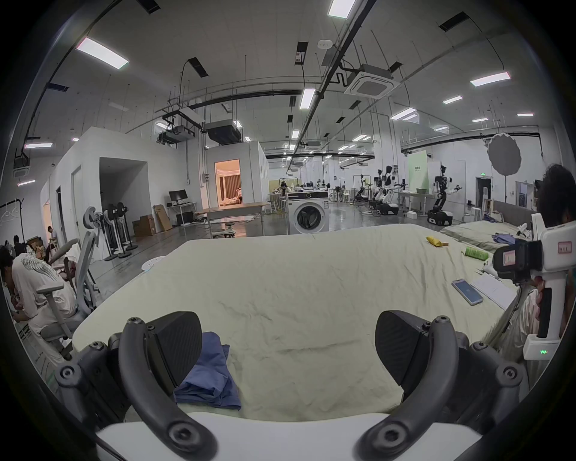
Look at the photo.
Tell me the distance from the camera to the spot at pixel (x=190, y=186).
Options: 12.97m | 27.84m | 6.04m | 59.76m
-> 6.04m
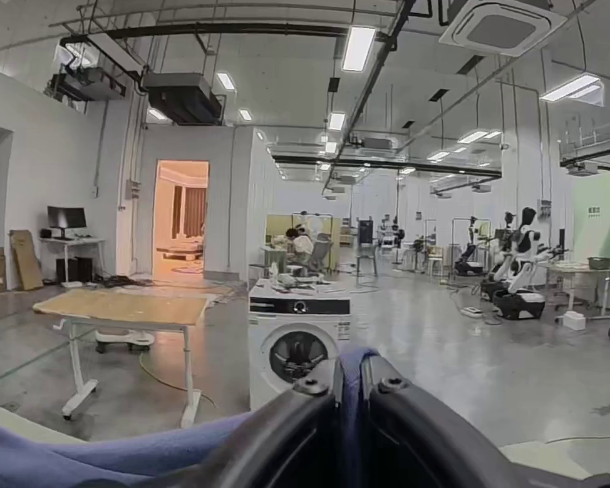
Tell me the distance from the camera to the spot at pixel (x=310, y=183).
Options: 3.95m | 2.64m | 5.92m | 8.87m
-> 8.87m
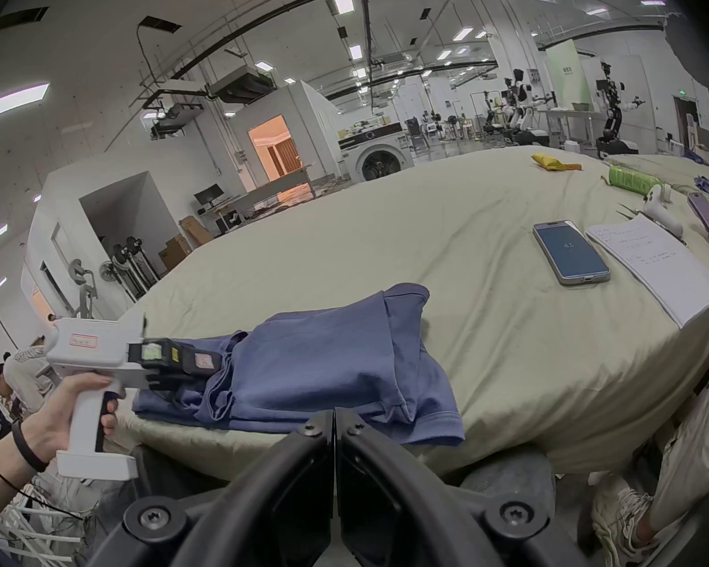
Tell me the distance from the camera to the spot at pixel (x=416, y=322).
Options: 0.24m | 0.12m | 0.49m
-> 0.24m
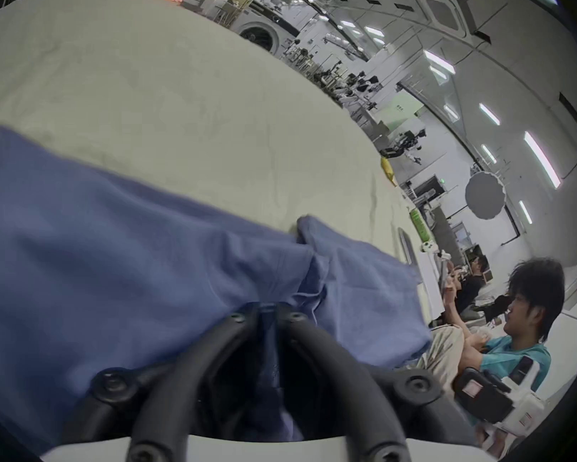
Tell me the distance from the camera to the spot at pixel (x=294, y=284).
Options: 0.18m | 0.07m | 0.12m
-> 0.12m
